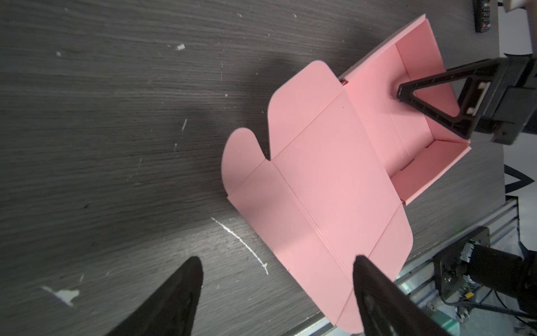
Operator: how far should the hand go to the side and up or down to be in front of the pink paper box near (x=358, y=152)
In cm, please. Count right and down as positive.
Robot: +7.6, -1.9
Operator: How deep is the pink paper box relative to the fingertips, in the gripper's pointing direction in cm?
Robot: 9.1
